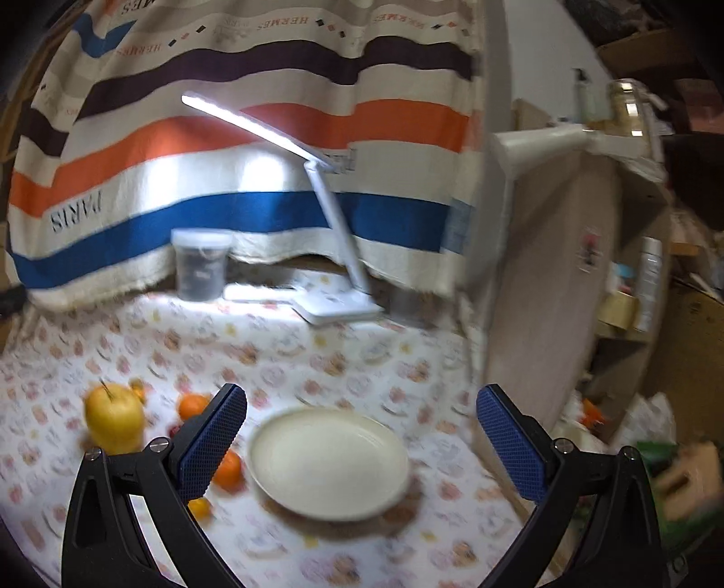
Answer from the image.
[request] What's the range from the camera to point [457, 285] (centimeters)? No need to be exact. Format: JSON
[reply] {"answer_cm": 34}
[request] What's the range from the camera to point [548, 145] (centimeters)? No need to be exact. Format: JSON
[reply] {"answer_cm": 21}
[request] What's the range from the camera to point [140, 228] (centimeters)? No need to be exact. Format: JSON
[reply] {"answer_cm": 30}
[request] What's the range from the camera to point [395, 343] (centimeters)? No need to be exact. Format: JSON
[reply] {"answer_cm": 42}
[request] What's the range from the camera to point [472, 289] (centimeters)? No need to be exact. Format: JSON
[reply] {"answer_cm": 46}
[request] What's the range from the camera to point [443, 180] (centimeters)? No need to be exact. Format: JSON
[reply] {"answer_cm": 32}
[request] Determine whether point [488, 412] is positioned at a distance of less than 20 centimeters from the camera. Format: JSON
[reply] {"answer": true}
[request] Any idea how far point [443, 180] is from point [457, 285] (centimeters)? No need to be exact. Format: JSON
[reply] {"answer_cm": 14}
